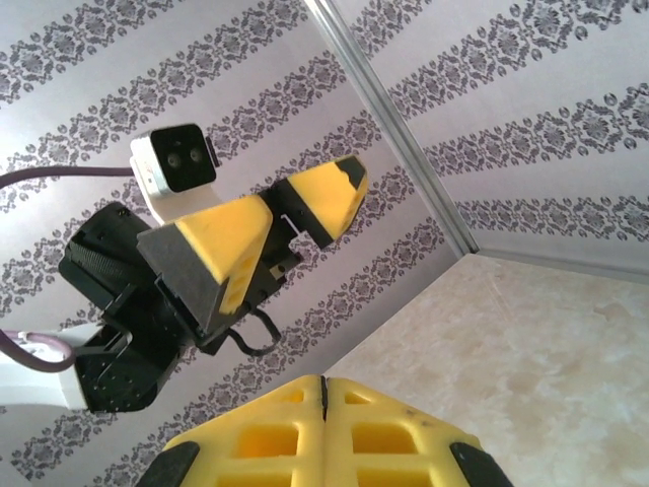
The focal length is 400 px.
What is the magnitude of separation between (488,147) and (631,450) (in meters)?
0.454

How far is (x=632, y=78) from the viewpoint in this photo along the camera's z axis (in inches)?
15.78

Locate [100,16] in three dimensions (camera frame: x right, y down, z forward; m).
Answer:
(-0.383, -0.395, 0.674)

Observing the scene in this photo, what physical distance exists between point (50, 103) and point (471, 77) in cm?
68.6

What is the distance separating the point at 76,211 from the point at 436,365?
66.1 centimetres

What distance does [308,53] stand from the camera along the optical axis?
0.773 meters

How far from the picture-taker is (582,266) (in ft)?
2.022

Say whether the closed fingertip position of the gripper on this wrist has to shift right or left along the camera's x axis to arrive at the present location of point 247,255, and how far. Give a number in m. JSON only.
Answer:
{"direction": "left", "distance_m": 0.036}

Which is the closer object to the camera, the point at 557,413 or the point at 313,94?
the point at 557,413

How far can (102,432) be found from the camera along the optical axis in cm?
73.9

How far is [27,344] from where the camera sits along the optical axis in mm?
333

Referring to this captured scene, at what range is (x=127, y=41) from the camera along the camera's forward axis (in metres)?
0.689

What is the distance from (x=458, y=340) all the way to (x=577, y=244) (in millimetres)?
235

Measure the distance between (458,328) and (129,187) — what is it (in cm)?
62.3

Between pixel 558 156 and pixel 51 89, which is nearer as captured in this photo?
pixel 558 156

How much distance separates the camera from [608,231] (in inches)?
21.45

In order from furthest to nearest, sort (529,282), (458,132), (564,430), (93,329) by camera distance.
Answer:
(458,132) > (529,282) > (564,430) > (93,329)

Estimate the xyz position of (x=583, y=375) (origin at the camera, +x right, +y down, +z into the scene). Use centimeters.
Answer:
(28.9, 14.3, 44.0)

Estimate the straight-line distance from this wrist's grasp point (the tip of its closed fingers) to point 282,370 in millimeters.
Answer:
762

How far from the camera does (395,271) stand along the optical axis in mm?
868

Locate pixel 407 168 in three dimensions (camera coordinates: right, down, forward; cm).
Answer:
(17.5, -16.7, 84.7)

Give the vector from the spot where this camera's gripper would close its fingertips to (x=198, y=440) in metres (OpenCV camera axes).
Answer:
(-0.021, -0.004, -0.029)

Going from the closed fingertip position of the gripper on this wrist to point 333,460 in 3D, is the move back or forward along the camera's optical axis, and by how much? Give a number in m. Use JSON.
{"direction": "back", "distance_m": 0.034}

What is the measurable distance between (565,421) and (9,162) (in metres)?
0.880

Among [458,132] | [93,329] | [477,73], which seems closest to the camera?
[93,329]

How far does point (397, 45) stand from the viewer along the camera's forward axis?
672mm

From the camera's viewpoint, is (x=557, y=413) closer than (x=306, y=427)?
No
